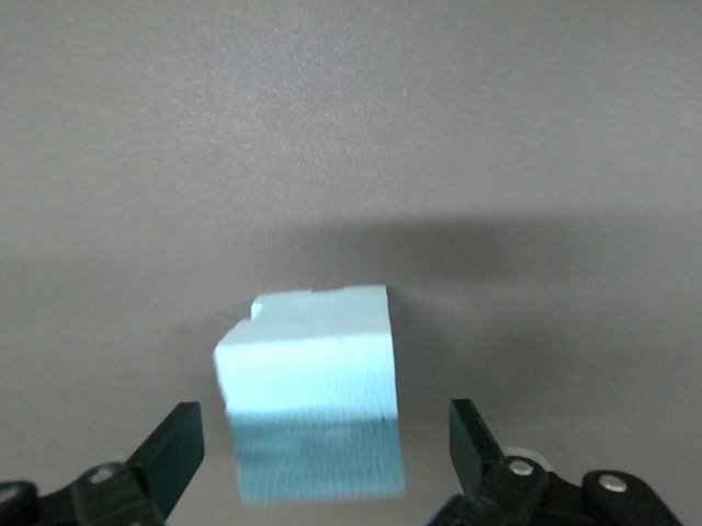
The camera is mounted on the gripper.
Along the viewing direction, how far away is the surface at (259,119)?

approximately 177 mm

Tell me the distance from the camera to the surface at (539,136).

approximately 176 mm

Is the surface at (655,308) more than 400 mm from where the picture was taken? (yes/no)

no

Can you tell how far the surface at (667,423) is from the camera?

approximately 199 mm

